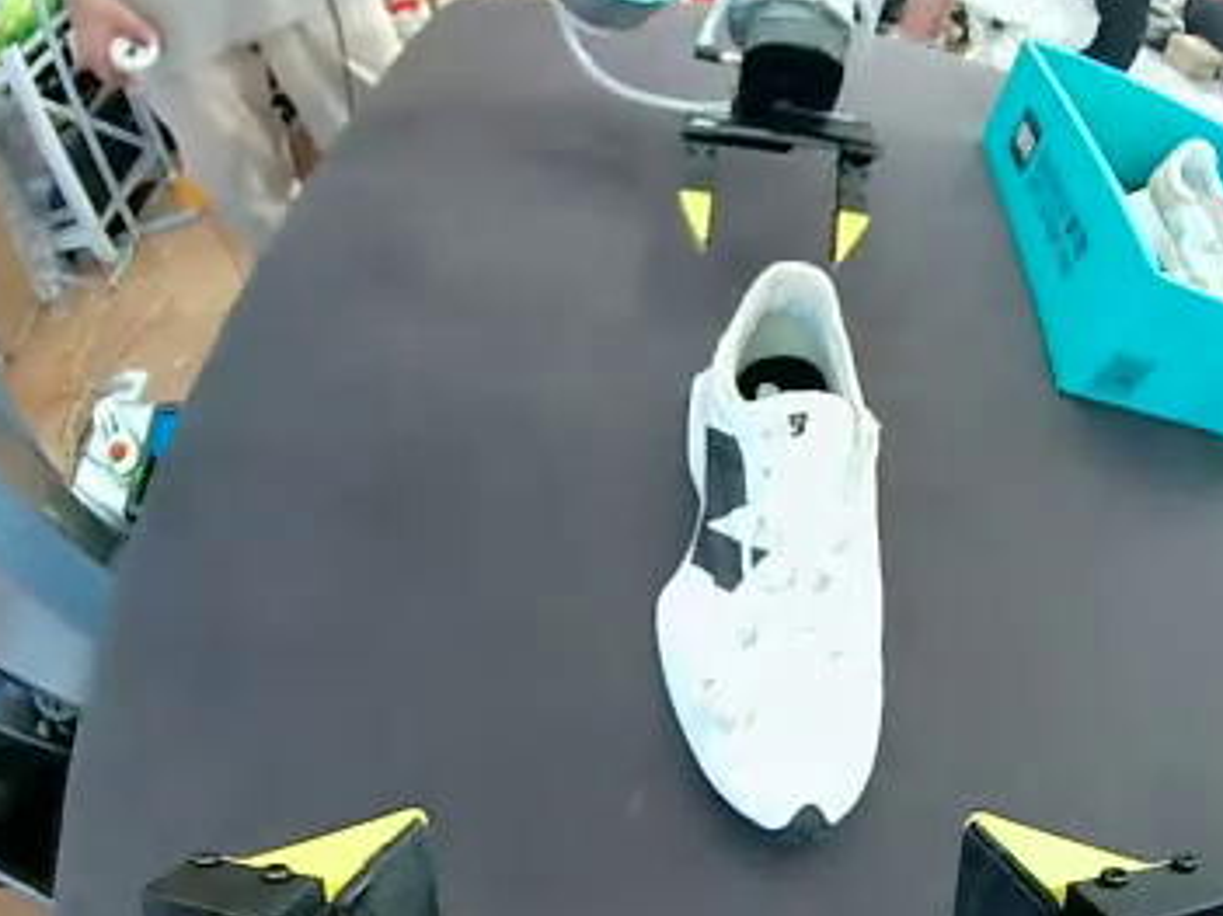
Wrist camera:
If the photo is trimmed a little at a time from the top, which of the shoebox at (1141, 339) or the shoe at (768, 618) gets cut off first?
the shoebox
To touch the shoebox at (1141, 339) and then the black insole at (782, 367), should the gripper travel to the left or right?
left
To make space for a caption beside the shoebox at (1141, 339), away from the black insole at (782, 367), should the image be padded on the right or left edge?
right
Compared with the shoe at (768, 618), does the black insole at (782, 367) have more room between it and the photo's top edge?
no
